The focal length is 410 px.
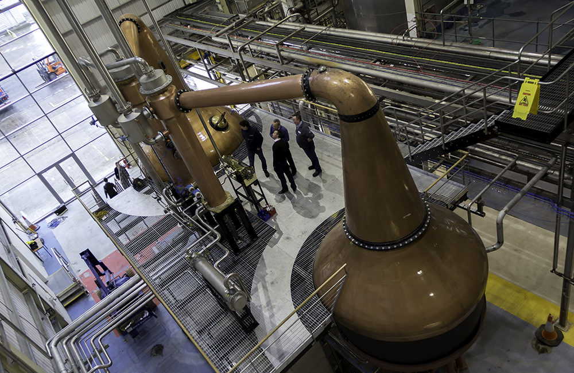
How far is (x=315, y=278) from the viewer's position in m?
5.97

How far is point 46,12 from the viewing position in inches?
214

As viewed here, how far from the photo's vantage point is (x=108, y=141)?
17.6m

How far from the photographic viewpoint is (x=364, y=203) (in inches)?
183

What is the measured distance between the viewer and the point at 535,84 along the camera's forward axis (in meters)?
4.77

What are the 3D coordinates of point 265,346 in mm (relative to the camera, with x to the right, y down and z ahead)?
(-331, 2461, 6355)

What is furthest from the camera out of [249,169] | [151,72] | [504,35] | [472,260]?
[504,35]

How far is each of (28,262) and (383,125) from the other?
1229 centimetres

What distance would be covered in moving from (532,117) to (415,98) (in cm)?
238

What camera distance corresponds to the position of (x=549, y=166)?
596cm

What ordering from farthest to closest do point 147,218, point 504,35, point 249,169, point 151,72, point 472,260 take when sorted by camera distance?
point 504,35
point 147,218
point 249,169
point 151,72
point 472,260

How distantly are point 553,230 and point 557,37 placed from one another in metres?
5.90

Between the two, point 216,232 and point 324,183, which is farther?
point 324,183

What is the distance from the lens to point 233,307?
19.3 ft

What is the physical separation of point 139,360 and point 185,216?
13.6ft

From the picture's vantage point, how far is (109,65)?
6359 millimetres

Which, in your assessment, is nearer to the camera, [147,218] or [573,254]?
[573,254]

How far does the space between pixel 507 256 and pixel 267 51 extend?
24.5 ft

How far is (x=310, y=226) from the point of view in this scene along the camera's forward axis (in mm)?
8070

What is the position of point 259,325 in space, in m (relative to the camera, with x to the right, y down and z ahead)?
(-0.45, 2.25, 6.67)

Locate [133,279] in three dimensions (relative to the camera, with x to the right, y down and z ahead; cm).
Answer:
(-348, 211, 934)

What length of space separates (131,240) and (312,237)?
13.3 ft

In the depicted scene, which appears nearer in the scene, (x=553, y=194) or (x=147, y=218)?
(x=553, y=194)
